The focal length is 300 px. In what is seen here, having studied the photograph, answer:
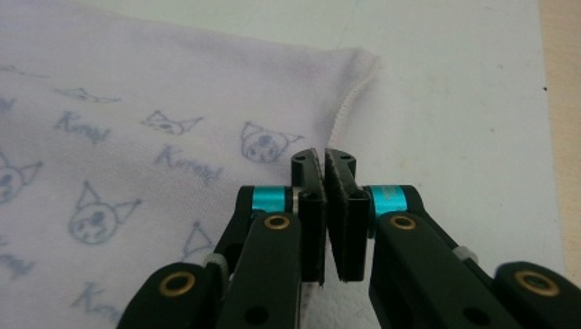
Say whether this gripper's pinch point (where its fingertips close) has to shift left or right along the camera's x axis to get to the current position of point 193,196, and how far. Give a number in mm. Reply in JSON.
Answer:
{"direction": "left", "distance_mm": 55}

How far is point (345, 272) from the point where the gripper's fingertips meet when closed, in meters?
0.039

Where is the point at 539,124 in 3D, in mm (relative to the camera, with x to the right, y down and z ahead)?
(132, -21, 156)

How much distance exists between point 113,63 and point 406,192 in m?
0.206

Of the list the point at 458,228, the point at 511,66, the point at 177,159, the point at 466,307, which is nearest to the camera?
the point at 466,307

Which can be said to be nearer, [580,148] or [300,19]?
[580,148]

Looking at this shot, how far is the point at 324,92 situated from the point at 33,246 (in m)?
0.162

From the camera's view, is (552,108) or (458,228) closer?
(458,228)

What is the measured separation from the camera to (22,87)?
18.9 cm

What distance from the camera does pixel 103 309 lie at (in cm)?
11.6

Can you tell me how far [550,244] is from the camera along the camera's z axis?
123 mm

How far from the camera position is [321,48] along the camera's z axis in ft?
0.647

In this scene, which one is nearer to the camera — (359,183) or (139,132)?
(359,183)

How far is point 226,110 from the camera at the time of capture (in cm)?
17.1

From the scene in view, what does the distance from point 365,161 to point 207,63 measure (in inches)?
4.76

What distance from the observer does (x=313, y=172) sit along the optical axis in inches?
3.70

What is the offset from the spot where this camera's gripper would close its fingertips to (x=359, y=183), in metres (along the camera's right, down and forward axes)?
(0.024, 0.002, 0.029)

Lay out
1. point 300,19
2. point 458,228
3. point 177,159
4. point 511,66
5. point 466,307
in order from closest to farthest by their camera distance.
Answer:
point 466,307 → point 458,228 → point 177,159 → point 511,66 → point 300,19

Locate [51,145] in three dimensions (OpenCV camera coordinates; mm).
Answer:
(-129, -10, 160)

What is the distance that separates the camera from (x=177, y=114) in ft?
0.561

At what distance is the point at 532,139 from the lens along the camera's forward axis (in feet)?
0.497

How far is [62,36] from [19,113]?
81 millimetres

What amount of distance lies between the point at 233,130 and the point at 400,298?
122 mm

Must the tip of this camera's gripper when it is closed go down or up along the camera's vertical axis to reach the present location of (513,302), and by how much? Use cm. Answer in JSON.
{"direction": "down", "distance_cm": 1.8}

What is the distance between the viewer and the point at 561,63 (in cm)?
18.3

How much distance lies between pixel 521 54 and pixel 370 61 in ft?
0.312

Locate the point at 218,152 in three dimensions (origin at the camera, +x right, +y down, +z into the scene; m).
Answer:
(-0.037, -0.006, 0.153)
